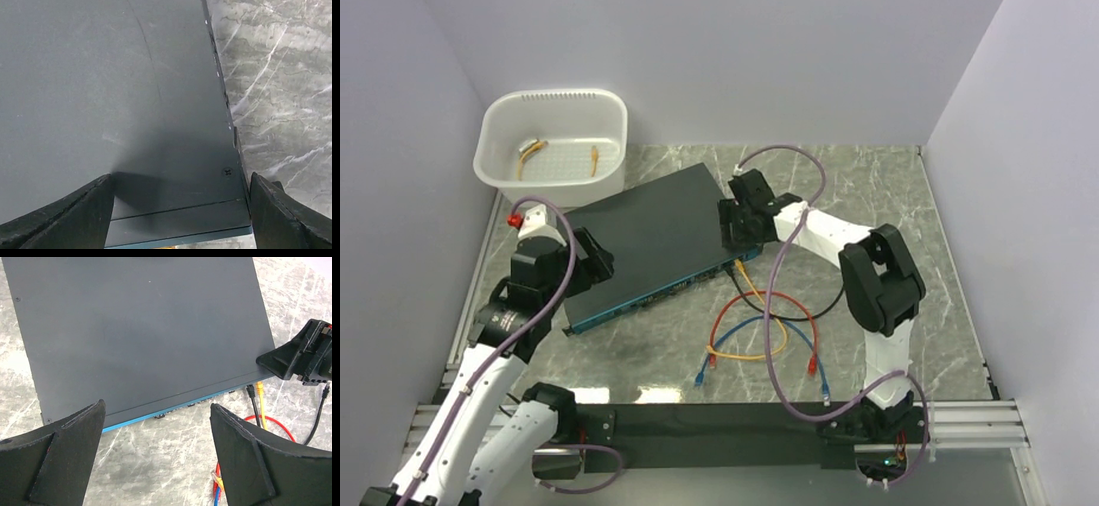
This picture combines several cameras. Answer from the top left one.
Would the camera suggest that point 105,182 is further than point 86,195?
Yes

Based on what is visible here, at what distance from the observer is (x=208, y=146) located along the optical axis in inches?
5.41

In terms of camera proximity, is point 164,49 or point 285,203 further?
point 164,49

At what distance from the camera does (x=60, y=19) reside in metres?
0.139

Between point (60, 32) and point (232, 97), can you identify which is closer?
point (60, 32)

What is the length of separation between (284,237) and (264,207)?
25mm

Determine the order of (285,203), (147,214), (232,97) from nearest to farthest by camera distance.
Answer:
(285,203) → (147,214) → (232,97)

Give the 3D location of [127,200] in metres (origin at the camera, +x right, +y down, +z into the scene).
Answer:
(-0.019, 0.038, 0.153)

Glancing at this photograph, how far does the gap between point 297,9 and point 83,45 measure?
109mm

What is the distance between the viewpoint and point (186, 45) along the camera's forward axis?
13.0 centimetres

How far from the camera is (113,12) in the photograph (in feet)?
0.439

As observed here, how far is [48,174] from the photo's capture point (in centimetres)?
16.0

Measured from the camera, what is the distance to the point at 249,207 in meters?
0.137

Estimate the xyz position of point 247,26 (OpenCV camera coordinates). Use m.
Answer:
(0.044, -0.053, 0.164)

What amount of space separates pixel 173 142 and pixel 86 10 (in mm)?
69

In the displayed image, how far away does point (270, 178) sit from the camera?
0.588ft

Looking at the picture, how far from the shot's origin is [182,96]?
0.135 m

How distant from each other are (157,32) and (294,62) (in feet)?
0.263

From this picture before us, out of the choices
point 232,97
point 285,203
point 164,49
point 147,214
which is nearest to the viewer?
point 285,203

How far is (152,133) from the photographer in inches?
5.59

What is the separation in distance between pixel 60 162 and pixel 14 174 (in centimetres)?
2.9

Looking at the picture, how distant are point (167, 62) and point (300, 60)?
0.256 feet

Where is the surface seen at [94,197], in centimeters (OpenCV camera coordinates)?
(-2.8, 2.9, 11.9)
